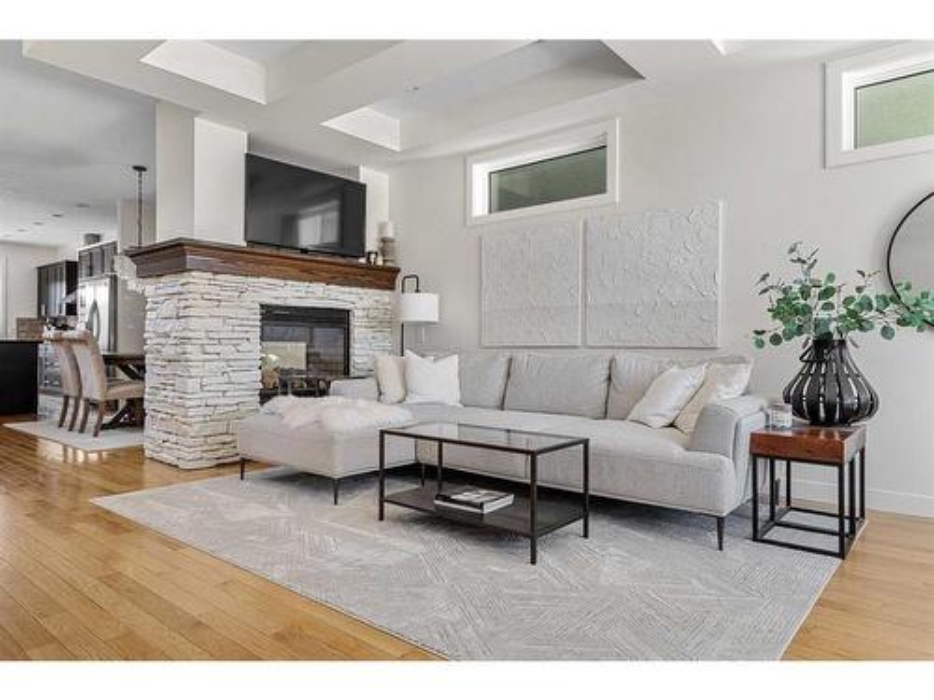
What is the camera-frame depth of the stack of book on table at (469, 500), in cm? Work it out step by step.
Opposite edges: (437, 494), (511, 505)
True size parallel to the image plane ≈ 33.5 cm
Apparent size = sqrt((511 - 437)^2 + (505 - 494)^2) = 75 px
Focal length ≈ 610 px
Depth = focal length * true size / apparent size = 610 * 33.5 / 75 = 272.5 cm
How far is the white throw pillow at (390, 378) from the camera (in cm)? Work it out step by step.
Opposite edges: (388, 353), (391, 403)
True size parallel to the image plane ≈ 37.0 cm
Apparent size = sqrt((391 - 388)^2 + (403 - 353)^2) = 50 px
Depth = focal length * true size / apparent size = 610 * 37.0 / 50 = 451.4 cm
